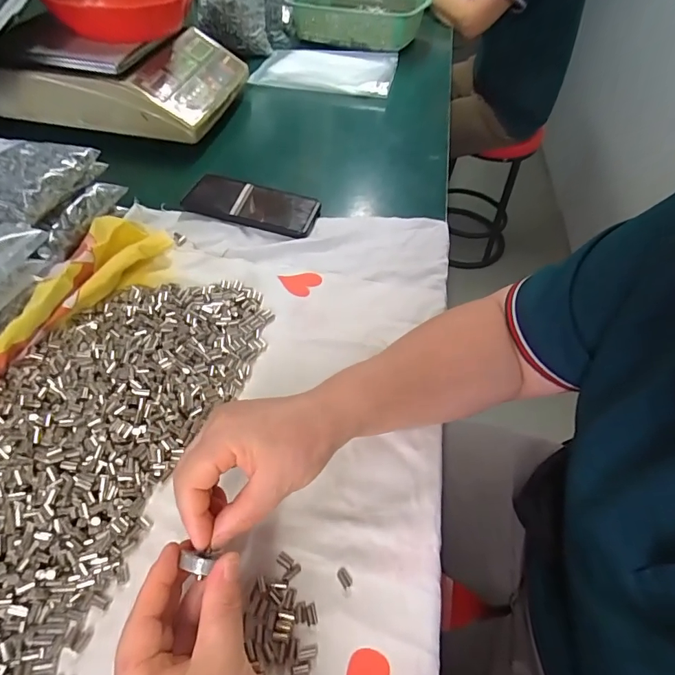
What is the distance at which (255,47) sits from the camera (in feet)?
2.937

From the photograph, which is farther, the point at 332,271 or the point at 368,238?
the point at 368,238

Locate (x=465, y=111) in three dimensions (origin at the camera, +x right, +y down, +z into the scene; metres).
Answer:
(0.360, -0.636, 1.241)

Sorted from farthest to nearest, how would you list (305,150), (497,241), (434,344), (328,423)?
(497,241), (305,150), (434,344), (328,423)

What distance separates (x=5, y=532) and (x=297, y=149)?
2.160 feet

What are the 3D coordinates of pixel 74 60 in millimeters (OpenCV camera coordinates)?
(-351, -369, 584)

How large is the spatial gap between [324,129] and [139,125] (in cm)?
29.5

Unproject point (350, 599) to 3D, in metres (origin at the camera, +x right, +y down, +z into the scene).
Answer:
(0.009, 0.171, 0.280)

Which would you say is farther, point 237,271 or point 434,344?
point 237,271

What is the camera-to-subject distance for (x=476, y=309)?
1.253ft

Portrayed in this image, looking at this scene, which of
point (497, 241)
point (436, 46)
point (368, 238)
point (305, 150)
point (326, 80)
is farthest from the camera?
point (497, 241)

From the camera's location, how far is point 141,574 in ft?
0.937

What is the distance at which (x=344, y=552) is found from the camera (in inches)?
11.73

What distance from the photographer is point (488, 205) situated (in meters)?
1.804

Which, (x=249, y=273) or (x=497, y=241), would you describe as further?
(x=497, y=241)

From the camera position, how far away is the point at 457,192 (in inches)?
69.81

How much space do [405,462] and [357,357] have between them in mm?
115

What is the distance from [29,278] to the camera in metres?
0.382

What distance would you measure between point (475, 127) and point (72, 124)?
1.035 meters

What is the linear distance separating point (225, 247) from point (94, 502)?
0.983 feet

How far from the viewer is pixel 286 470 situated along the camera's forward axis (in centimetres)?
25.5

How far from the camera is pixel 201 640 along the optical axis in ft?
0.680

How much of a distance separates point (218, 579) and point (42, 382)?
0.241 m
